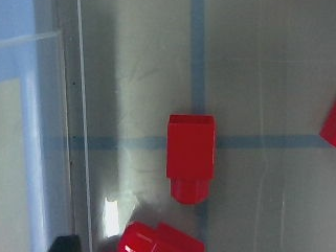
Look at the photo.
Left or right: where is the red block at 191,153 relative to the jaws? left
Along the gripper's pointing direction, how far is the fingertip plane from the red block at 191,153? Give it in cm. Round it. 16
